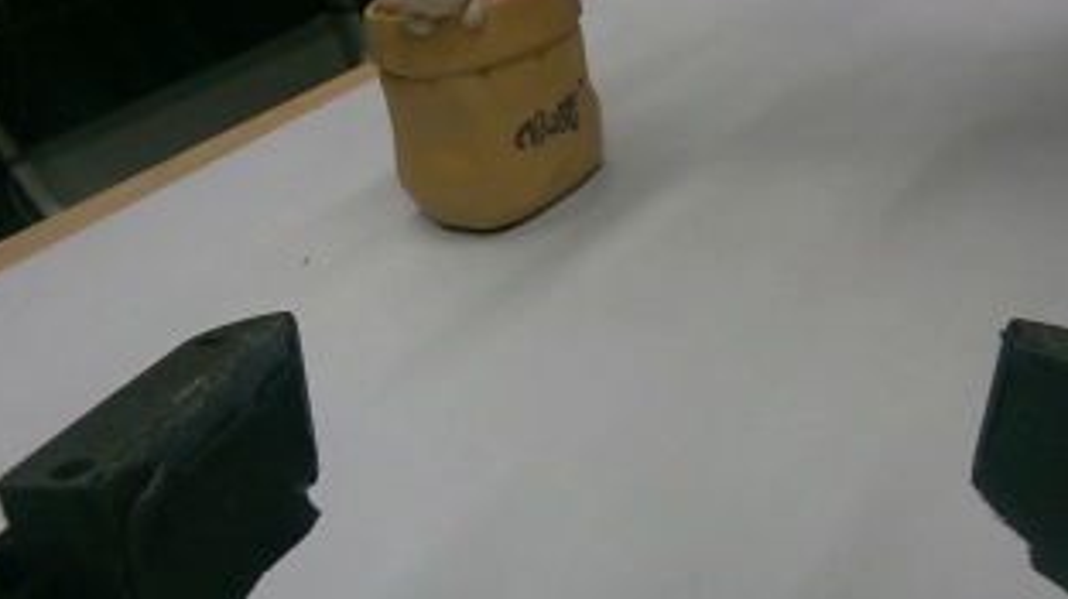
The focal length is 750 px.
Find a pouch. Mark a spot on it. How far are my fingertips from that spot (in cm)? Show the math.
Where the fingertips would meet: pixel (658, 393), depth ≈ 11.2 cm
Pouch: pixel (491, 114), depth ≈ 25.7 cm
Ahead = object depth - fingertip depth = 25.7 - 11.2 = 14.5 cm
Right of the fingertips ≈ -4.5 cm
Down from the fingertips ≈ -9.4 cm
Distance = sqrt(ahead^2 + right^2 + down^2) = sqrt(14.5^2 + (-4.5)^2 + (-9.4)^2) = 17.9 cm
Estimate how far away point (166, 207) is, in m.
0.363
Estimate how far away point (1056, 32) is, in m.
0.336
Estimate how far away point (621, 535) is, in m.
0.173
